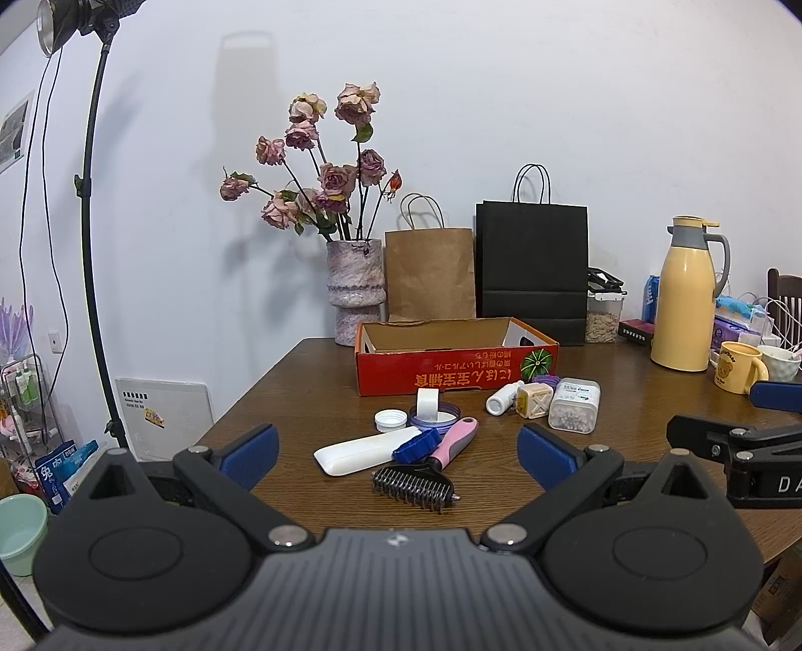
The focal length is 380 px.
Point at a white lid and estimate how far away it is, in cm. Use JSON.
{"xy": [391, 420], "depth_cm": 46.8}
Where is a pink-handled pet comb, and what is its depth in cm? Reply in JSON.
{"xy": [431, 467], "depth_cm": 35.6}
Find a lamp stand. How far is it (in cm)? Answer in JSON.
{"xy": [87, 240], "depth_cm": 59.9}
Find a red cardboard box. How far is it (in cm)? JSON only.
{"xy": [453, 378], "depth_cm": 58.1}
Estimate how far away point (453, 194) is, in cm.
87.6
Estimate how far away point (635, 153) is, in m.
0.81
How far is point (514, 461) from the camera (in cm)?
38.8
